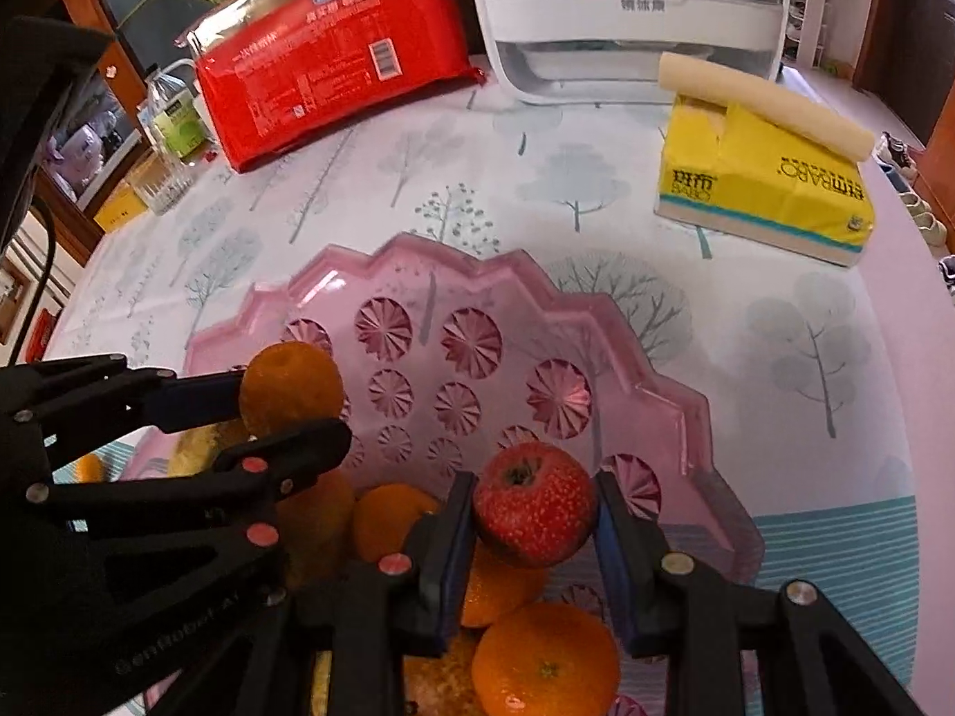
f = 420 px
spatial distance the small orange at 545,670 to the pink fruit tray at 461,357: 12.1 cm
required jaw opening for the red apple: 3.1 cm
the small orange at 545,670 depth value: 9.5 cm
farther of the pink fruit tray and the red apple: the pink fruit tray
